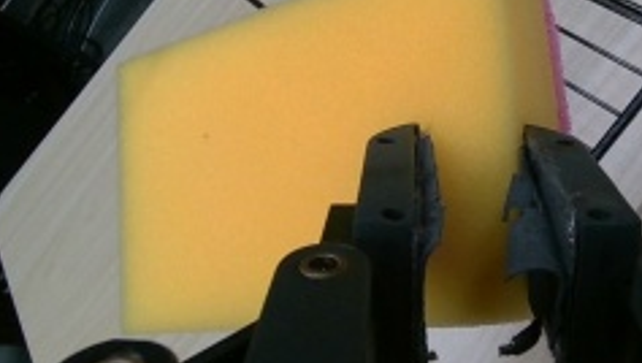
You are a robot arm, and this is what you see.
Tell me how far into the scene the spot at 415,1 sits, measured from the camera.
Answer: 10.6 cm.
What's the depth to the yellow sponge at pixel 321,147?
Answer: 11.6 cm.
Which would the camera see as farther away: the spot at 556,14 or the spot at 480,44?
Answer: The spot at 556,14.
